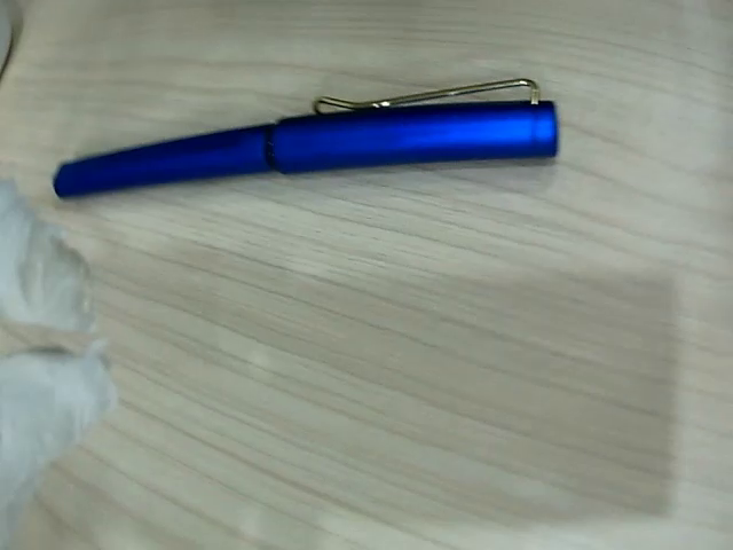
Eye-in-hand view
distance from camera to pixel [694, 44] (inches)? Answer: Approximately 4.9 inches.
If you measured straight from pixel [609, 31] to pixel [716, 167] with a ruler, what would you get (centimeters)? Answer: Estimated: 3.7 centimeters.
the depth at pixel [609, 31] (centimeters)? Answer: Its depth is about 13.0 centimeters.
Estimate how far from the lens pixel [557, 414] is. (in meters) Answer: It's roughly 0.124 meters from the lens.
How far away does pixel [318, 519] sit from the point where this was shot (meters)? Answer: 0.135 meters from the camera.
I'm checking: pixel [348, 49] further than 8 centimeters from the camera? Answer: Yes
